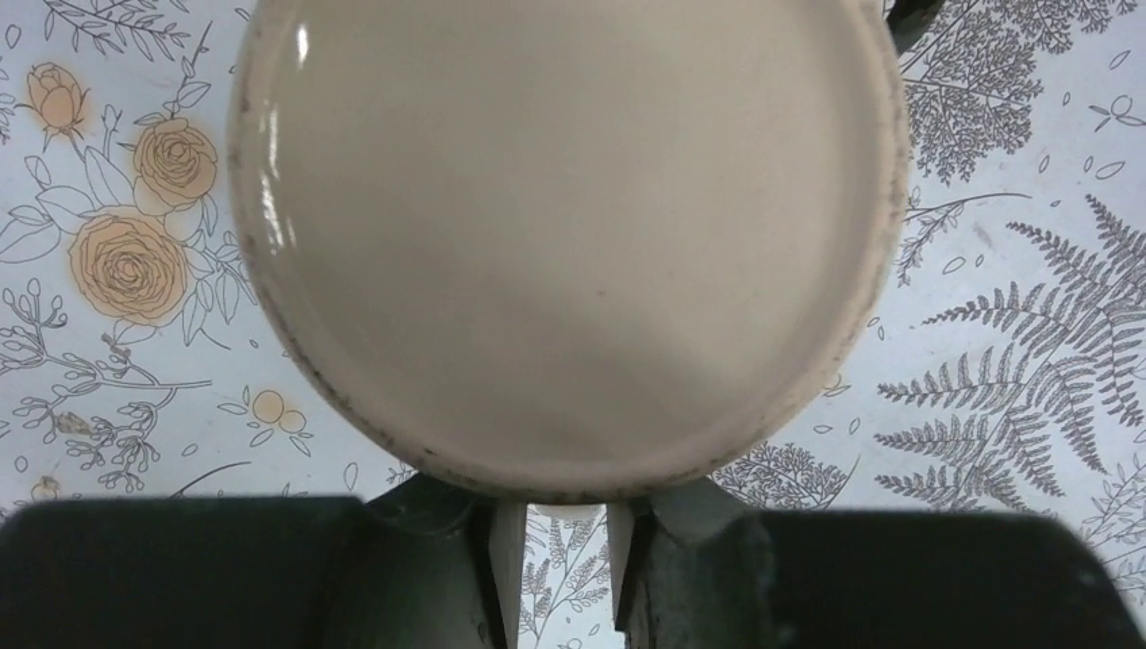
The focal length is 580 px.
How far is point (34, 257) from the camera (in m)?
0.20
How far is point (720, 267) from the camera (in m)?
0.07
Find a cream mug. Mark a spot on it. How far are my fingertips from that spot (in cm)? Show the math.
Where the fingertips would meet: pixel (567, 404), depth ≈ 14.9 cm
Cream mug: pixel (566, 192), depth ≈ 6.9 cm
Forward = object depth - fingertip depth = 6.9 - 14.9 = -8.0 cm
Right of the fingertips ≈ 0.1 cm
Down from the fingertips ≈ -3.5 cm
Distance = √(forward² + right² + down²) = √((-8.0)² + 0.1² + (-3.5)²) = 8.7 cm
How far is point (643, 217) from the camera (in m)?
0.07
